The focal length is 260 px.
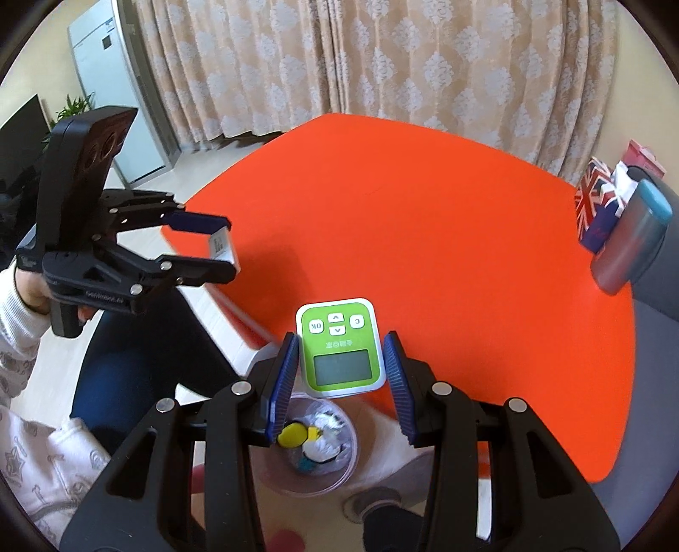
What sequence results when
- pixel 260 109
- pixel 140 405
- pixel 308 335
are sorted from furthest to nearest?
pixel 260 109 → pixel 140 405 → pixel 308 335

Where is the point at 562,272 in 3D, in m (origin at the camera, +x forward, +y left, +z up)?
(0.245, -0.286, 0.003)

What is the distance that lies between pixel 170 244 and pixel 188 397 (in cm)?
57.2

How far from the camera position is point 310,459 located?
492 mm

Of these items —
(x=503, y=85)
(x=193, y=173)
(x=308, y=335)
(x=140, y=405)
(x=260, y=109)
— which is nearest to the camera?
(x=308, y=335)

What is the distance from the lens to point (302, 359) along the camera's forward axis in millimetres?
117

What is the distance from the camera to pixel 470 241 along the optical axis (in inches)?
11.34

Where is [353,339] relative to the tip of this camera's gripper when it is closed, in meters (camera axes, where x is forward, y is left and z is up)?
(-0.008, -0.005, 0.006)

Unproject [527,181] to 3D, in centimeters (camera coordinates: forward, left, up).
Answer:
(36.2, -34.3, 17.1)

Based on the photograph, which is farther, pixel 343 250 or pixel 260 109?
pixel 260 109

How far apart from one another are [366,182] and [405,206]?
0.080m

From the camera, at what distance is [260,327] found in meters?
0.254

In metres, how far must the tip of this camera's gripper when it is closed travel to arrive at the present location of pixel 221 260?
0.097

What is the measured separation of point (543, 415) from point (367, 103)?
1367 millimetres

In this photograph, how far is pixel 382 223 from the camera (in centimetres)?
31.8

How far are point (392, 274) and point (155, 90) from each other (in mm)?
2331

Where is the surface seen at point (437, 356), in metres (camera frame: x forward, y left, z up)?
(0.212, -0.087, -0.072)

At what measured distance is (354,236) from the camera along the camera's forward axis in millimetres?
309

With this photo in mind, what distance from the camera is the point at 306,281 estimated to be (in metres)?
0.276

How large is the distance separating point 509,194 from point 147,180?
2410mm

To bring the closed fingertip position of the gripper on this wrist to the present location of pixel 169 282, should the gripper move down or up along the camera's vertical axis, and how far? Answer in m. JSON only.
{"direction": "up", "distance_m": 0.032}

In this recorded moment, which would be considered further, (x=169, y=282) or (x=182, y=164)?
(x=182, y=164)

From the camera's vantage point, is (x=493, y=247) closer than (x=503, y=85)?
Yes

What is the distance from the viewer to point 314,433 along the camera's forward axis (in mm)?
524

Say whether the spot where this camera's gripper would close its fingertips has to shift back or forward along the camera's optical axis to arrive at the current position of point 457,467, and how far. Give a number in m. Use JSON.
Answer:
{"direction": "back", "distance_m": 0.086}

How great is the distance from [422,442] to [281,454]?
593mm

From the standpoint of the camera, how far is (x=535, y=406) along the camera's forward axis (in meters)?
0.165
